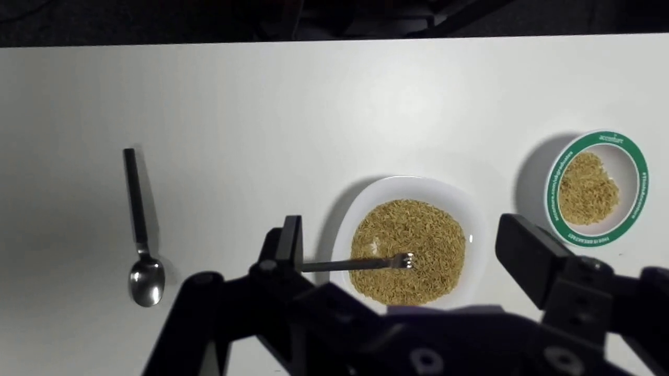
What's the 3D distance the spoon seen at (137,209) to the white bowl seen at (407,188)? Give it in cm. No need to be exact.

Around 33 centimeters

What's the 3D distance the table seen at (235,105) to the fork seen at (371,264)? Give it in cm. No need to be exact.

Around 26 centimeters

What's the 3D distance the spot at pixel (349,211) to the green-rimmed bowl seen at (611,138)? Give it in cm. No need to be exact.

Around 37 centimeters

What's the 3D distance the spot at pixel (119,111) to the spot at pixel (583,160)? Give it in cm. No need to be exact.

Around 61 centimeters

What's the 3D distance the spot at pixel (63,130) to the spot at pixel (545,80)? Give it in cm. No need to be exact.

Around 62 centimeters

What's the 3D distance the spot at pixel (141,286) to the spot at pixel (484,224)? Give it in cm. No need to be exact.

Around 44 centimeters

Let me know the depth of the white bowl seen at (407,188). Give it in cm. No need to be exact.

Around 46 centimeters

